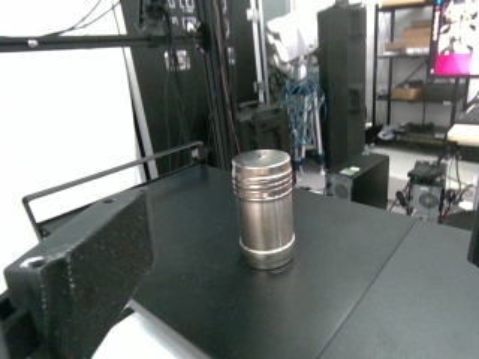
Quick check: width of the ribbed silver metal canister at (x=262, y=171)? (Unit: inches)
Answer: approx. 1.4 inches
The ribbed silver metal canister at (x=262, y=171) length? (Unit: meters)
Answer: approx. 0.085 meters
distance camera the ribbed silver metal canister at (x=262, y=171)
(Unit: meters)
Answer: approx. 0.208 meters
